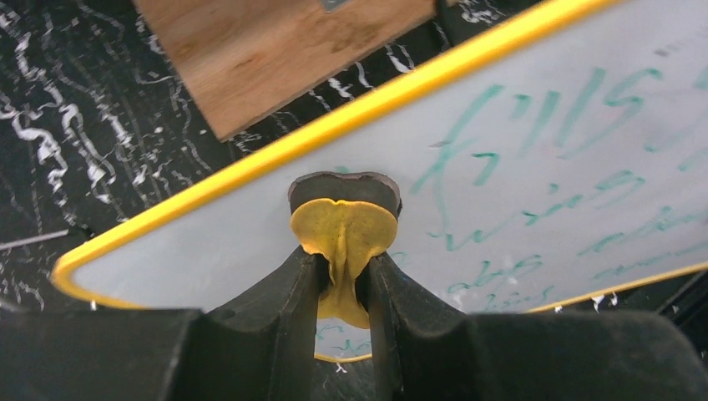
From the viewpoint of this photo, the spot at [556, 55] is 9 cm away.
The 3D distance between the spot at [366, 83] and the whiteboard seen at [534, 168] comes to 29 cm.
The spot at [131, 278] lies at a distance from the spot at [586, 108] of about 19 cm.
